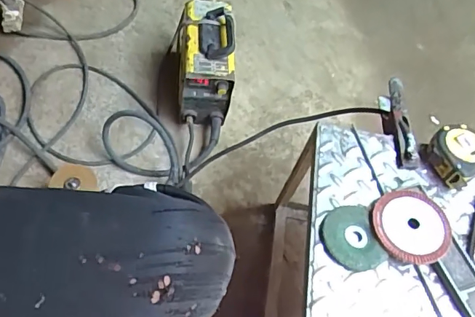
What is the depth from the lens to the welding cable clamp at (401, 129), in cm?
72.7
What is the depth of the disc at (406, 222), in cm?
60.5
